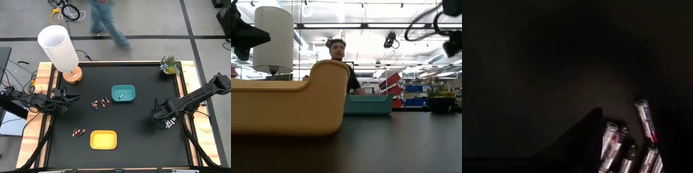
Q1. in gripper frame, up/down to the batteries near [625, 169]? (in centimetres)
A1. down: 8.1

Q2. How far does the arm still need to advance before the fingertips are even with the batteries near [625, 169]? (in centimetres) Leave out the unit.
A2. 4.3

